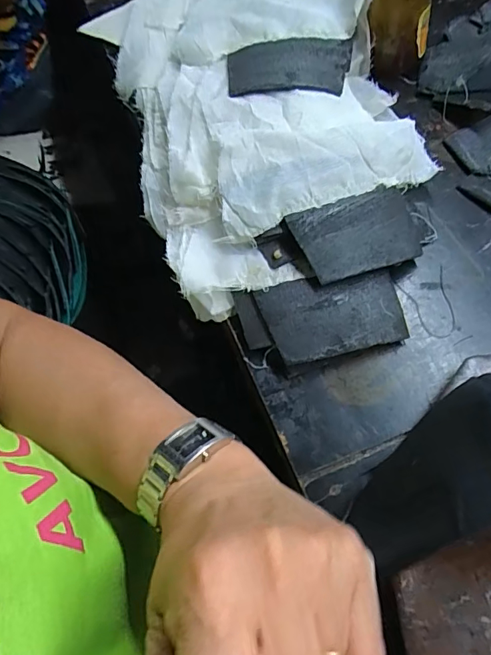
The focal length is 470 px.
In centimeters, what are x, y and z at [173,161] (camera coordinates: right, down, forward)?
(-6.3, -14.9, 42.6)

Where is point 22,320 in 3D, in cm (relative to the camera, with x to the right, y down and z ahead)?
(-14.6, -0.5, 32.2)

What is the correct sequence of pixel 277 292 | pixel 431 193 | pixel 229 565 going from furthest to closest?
pixel 431 193
pixel 277 292
pixel 229 565

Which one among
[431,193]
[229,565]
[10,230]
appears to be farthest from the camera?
[10,230]

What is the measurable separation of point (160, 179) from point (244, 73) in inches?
4.92

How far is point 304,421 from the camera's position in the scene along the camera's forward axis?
0.350 meters

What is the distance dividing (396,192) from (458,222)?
0.222 feet

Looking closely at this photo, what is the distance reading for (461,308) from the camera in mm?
374

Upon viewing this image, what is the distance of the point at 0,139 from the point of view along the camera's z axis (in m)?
0.827

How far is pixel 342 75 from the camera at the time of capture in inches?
16.67

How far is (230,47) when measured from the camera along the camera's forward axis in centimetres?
46.7

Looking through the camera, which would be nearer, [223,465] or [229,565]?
[229,565]

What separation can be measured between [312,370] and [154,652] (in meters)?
0.238

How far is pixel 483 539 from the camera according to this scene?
0.936ft

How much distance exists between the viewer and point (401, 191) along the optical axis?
410 mm

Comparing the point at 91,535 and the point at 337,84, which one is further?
the point at 337,84

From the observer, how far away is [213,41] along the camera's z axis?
476mm

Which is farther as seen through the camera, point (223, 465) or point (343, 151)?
point (343, 151)

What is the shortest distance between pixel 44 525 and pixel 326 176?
30.3 cm

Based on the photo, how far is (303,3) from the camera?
480mm

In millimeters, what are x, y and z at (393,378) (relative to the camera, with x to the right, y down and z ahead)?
(116, 40, 358)

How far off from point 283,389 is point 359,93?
327mm

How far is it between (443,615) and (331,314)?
0.679 feet
